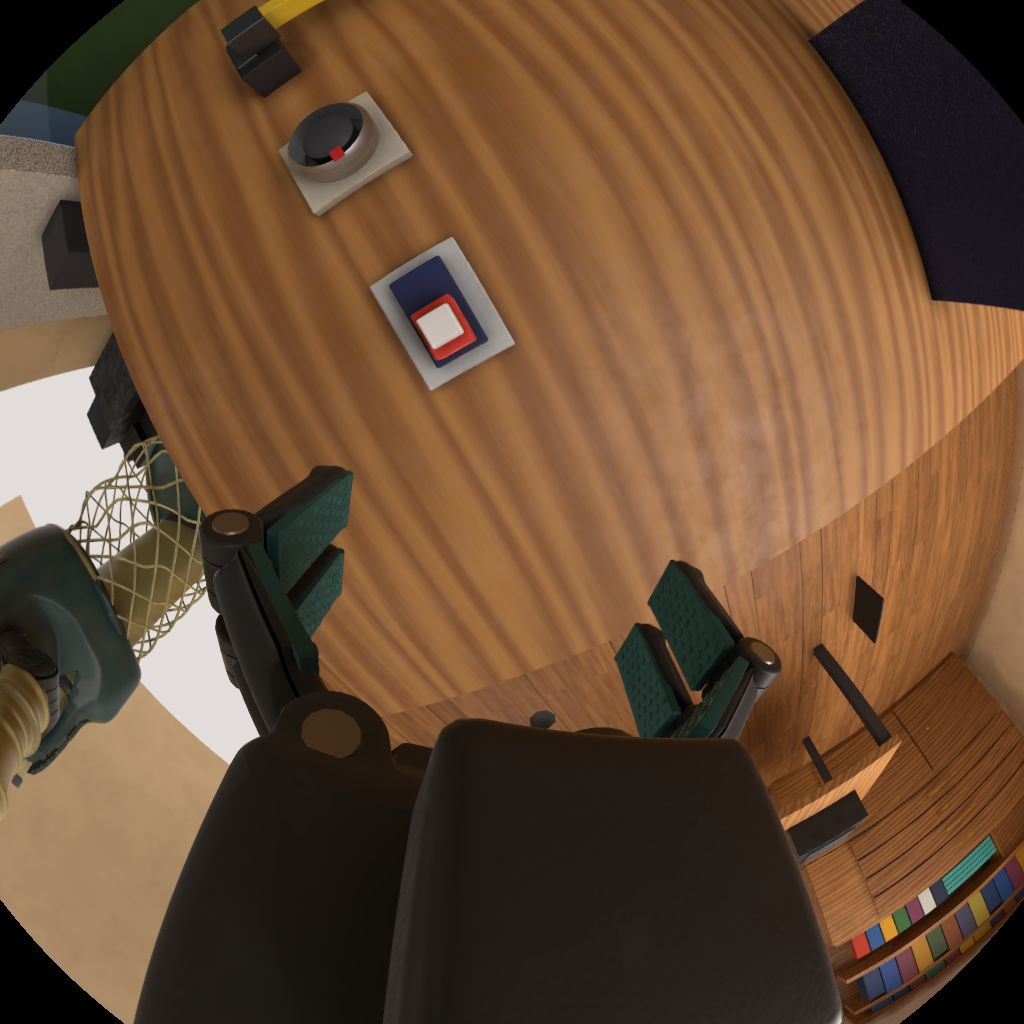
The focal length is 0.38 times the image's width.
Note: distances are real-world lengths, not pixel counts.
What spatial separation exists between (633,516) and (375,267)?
366mm

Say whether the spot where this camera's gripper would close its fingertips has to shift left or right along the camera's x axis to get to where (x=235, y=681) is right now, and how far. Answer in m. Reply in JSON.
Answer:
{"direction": "left", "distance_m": 0.073}

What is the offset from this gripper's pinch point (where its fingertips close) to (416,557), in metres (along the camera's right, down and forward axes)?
(-0.103, 0.027, 0.289)

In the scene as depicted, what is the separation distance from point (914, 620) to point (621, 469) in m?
3.087

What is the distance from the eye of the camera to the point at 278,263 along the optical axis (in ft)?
0.946

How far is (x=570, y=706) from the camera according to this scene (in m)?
1.643

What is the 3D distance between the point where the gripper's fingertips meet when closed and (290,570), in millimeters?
71

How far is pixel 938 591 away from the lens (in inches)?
58.86

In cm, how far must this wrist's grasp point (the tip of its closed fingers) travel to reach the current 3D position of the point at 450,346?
22.2

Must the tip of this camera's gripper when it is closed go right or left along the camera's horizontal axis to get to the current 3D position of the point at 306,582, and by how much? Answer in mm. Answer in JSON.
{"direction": "left", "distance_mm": 59}

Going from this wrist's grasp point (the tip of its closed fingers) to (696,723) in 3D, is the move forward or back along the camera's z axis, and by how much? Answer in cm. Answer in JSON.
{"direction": "back", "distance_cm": 7.0}

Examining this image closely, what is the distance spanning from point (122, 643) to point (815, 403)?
1353 mm

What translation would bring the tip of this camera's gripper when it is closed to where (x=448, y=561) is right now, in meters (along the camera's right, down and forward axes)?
(-0.067, 0.031, 0.291)

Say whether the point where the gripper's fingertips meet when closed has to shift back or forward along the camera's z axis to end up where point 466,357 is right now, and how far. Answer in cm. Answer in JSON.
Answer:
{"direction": "forward", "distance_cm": 19.6}

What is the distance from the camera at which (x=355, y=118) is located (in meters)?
0.215

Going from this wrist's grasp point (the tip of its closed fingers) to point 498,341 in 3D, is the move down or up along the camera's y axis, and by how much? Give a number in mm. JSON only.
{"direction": "up", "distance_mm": 177}

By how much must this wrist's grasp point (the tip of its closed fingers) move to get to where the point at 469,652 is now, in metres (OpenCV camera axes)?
(-0.051, 0.160, 0.347)

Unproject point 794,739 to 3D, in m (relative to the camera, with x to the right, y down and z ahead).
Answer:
(2.113, 1.702, 1.993)

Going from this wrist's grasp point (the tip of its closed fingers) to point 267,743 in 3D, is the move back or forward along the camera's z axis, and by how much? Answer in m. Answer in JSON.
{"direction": "back", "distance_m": 0.099}

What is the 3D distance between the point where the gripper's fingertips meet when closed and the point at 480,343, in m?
0.248
